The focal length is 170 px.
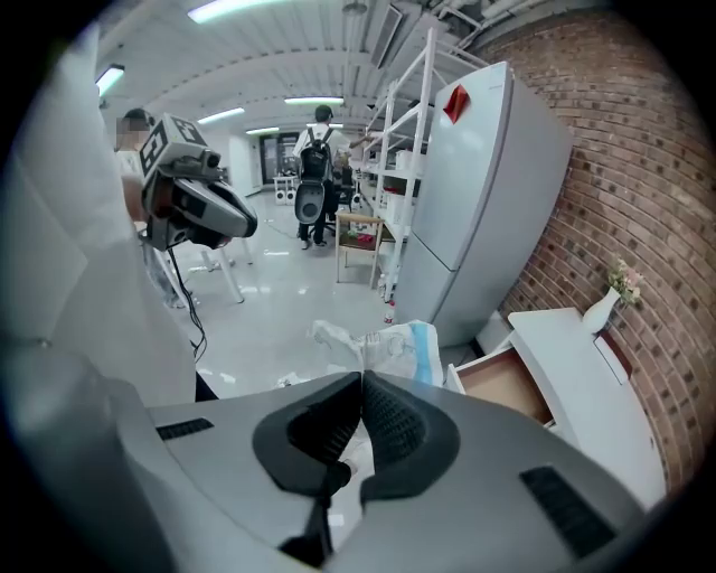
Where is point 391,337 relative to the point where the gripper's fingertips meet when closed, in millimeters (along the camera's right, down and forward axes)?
(32, -11, 26)

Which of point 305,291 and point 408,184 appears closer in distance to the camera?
point 408,184

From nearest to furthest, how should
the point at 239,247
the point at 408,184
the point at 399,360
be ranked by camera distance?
the point at 399,360 < the point at 408,184 < the point at 239,247

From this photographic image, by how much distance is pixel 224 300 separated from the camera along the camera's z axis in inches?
54.55

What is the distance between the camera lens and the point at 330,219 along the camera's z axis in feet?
9.95

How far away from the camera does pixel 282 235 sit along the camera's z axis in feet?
8.62

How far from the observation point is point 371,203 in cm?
241.1

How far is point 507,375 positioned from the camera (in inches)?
19.38

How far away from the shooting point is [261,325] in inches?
48.74

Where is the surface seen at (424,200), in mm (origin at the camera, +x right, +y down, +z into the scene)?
(396, -520, 934)

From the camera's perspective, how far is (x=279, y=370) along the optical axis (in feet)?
3.20

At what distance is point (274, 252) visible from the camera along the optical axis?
7.130 feet

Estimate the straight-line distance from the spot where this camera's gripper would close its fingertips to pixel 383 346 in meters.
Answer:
0.04

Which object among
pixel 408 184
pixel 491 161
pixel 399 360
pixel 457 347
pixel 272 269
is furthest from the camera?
pixel 272 269

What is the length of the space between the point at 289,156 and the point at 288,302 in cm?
649.9

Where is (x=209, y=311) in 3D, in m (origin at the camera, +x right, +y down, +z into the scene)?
(-1.395, 0.240, 1.260)

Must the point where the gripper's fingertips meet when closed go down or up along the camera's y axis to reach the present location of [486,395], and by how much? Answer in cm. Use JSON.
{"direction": "down", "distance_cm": 35.6}

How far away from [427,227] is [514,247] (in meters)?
0.49

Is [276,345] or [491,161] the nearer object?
[491,161]

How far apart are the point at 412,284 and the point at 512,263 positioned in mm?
644

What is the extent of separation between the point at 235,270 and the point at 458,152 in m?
2.31

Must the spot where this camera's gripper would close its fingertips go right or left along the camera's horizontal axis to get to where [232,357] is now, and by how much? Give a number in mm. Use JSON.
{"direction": "left", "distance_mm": 900}

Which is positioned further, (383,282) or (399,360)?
(383,282)

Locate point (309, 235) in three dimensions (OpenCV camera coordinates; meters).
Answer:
(-0.803, -0.800, 2.569)

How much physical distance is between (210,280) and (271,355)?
4.442 ft

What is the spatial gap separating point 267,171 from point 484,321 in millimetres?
7757

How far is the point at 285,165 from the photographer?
17.386ft
